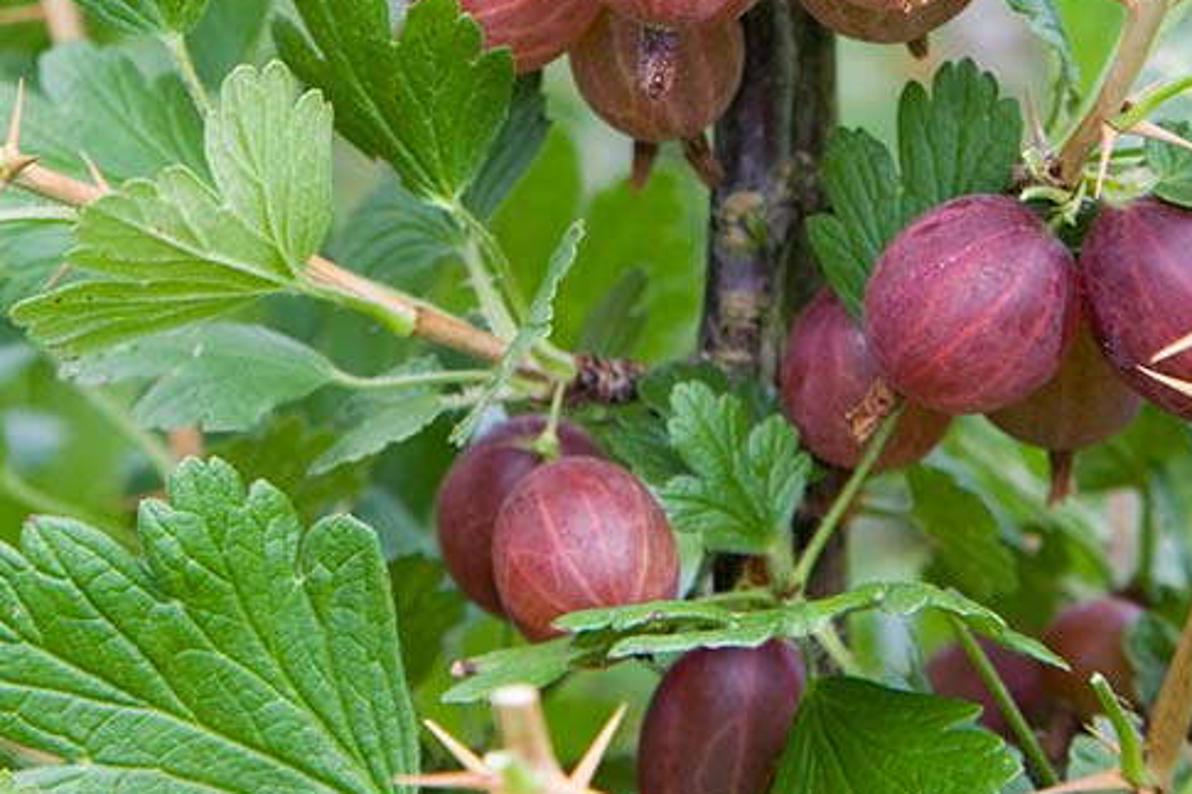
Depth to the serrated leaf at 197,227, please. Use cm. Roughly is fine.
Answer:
32
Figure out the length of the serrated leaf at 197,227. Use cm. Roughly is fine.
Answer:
3
